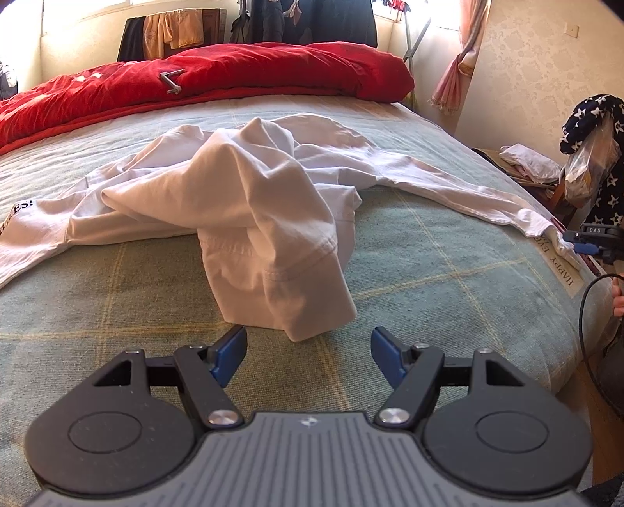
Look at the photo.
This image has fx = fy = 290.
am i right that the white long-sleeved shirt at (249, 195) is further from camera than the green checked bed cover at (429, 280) No
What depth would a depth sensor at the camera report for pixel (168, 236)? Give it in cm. 25.3
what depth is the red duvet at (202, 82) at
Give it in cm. 62.4
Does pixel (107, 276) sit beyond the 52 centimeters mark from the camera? No
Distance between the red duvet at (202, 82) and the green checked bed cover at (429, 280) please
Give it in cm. 73.0
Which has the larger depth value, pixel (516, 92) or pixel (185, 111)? pixel (516, 92)
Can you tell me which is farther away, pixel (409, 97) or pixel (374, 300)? pixel (409, 97)
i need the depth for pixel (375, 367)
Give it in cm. 18.8
